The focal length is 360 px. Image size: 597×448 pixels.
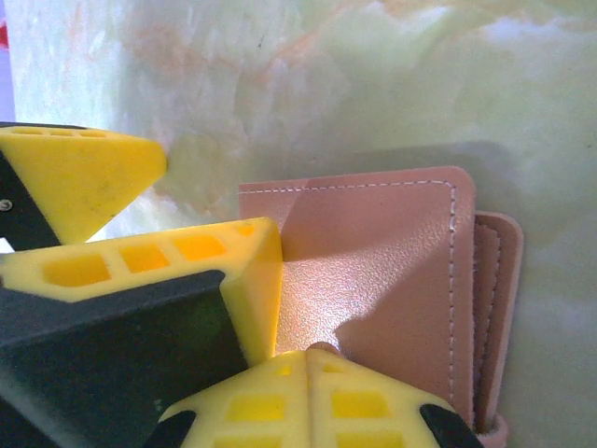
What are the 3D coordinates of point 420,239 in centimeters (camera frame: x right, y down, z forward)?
(2.6, 0.3, 8.1)

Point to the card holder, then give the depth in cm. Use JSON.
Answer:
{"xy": [393, 271], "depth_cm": 8.6}

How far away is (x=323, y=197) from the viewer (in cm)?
10.0

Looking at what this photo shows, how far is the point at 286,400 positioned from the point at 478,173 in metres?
0.059

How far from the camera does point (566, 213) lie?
0.065 metres

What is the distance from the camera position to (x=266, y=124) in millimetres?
120

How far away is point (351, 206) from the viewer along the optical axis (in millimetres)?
94

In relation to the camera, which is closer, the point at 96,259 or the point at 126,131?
the point at 96,259

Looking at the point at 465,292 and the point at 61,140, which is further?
the point at 61,140

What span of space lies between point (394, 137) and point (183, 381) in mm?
70

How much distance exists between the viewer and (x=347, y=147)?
98mm

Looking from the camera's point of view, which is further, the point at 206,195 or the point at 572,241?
the point at 206,195

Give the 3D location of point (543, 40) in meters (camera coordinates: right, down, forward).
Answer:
(0.044, -0.033, 0.065)

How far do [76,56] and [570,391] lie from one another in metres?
0.309

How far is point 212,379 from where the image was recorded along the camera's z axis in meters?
0.072

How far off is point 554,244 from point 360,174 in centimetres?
4.3

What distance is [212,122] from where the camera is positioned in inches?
5.55

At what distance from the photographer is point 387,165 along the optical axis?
0.090 meters
